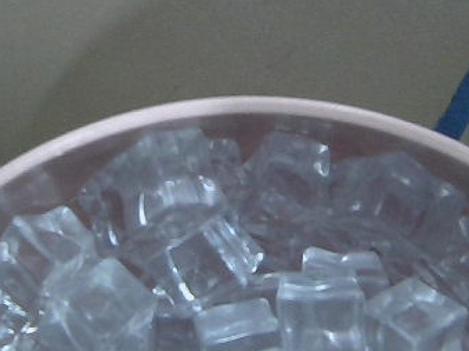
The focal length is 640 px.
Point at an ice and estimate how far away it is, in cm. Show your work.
Position in the image: (244, 328)
Edges: (199, 335), (277, 321)
Size in pixels = √((277 - 199)² + (335 - 321)²) = 79 px
True size ≈ 2.2 cm
Distance = focal length · true size / size in pixels = 640 · 2.2 / 79 = 17.8 cm
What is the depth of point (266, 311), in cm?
17.7
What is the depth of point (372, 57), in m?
0.230
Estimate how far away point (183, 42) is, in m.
0.232
